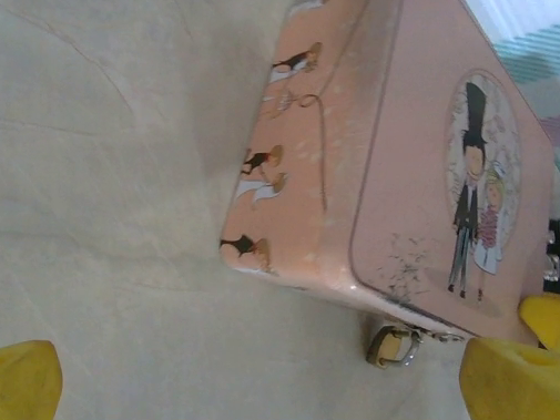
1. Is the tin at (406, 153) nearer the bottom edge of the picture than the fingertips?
No.
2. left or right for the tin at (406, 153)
Right, judging by the image.
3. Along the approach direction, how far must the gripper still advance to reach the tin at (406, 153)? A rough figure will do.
5in along the approach axis.
